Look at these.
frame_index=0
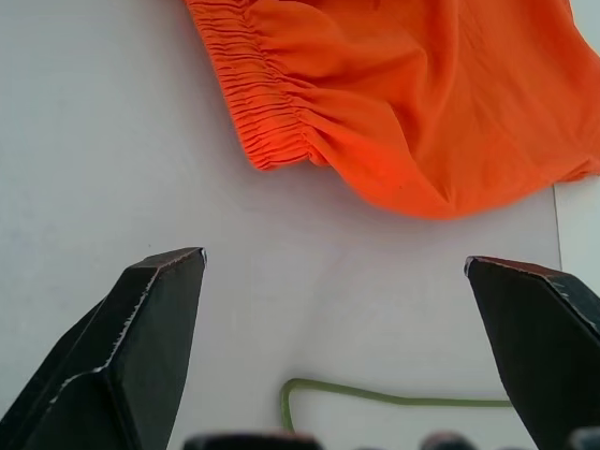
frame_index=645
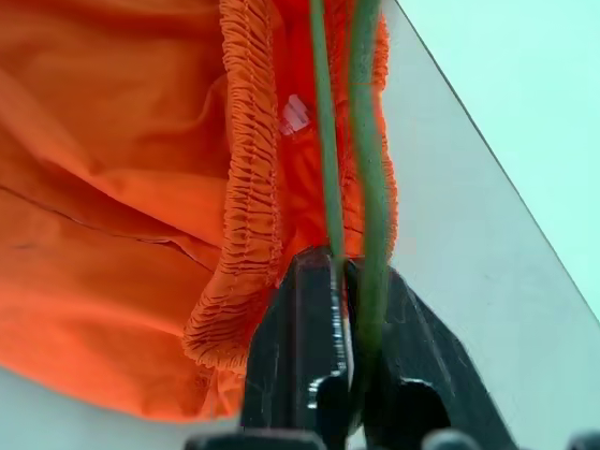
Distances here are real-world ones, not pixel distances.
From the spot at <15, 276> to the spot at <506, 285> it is 10.7 inches.
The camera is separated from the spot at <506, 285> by 10.9 inches.
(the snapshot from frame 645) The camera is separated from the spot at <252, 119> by 4.2 inches.
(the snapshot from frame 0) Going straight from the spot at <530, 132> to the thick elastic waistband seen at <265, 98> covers 7.9 inches.
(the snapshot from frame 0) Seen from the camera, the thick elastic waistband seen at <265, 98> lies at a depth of 6.6 inches.
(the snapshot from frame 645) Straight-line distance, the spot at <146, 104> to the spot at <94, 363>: 4.0 inches.
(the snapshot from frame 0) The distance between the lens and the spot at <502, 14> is 11.3 inches.
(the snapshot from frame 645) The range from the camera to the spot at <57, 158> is 5.9 inches.
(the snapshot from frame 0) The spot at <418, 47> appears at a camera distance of 8.6 inches.
